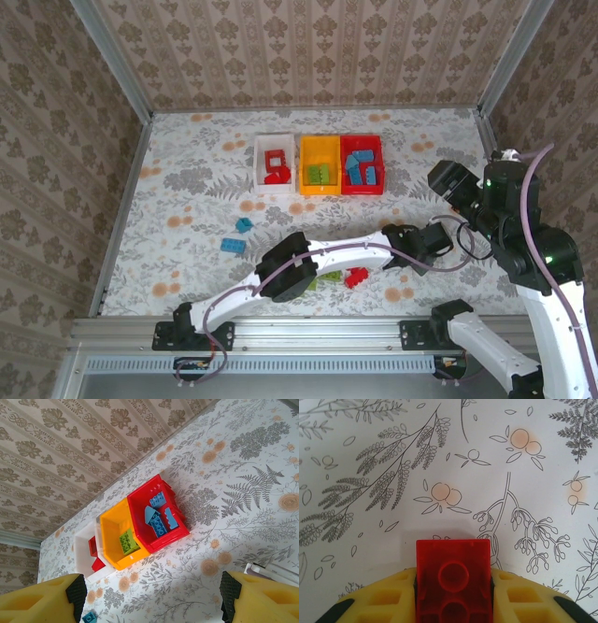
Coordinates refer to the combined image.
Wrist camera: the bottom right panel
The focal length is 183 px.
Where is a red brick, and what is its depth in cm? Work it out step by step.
Position in the image: (453, 560)
Opposite edges: (416, 580), (491, 580)
Apparent size = 491 - 416 = 75 px
True size: about 3.3 cm
Depth = focal length * true size / apparent size = 183 * 3.3 / 75 = 8.1 cm
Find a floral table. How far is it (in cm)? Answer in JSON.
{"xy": [439, 469], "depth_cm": 10.5}
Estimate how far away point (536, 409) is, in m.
0.112
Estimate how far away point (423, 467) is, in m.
0.105
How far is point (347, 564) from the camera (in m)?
0.097
